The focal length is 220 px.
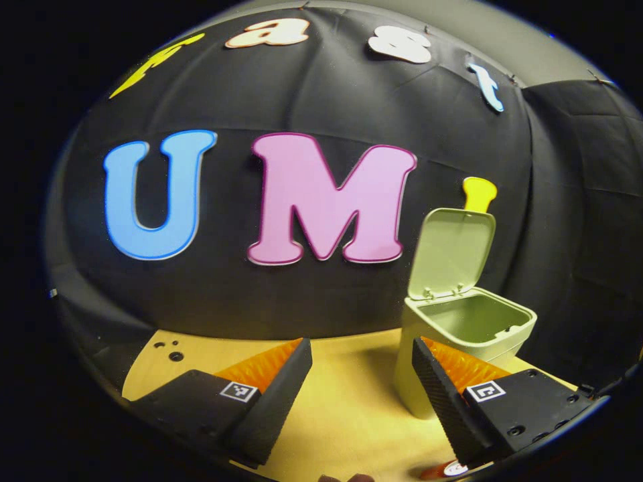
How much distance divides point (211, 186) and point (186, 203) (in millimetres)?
68

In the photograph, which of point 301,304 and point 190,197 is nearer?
point 190,197

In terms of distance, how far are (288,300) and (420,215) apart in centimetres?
40.1

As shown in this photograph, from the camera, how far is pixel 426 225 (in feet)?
1.030

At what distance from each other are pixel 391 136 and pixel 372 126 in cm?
5.0

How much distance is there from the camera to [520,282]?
57.2 cm

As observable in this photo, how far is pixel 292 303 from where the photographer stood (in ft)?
1.643

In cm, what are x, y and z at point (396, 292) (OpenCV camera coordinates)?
(20.1, 16.3, 54.4)

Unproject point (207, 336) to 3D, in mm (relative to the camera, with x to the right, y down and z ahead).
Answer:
(-347, 303, 503)

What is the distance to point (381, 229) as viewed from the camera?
47.5cm

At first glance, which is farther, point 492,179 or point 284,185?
point 492,179

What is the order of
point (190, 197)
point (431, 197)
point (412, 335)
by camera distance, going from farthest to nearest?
point (431, 197) > point (190, 197) > point (412, 335)

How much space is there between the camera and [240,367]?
9.8 cm

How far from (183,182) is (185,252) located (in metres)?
0.169

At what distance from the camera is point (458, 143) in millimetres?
446

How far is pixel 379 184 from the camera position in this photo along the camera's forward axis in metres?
0.443

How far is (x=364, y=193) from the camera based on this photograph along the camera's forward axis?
0.444 metres
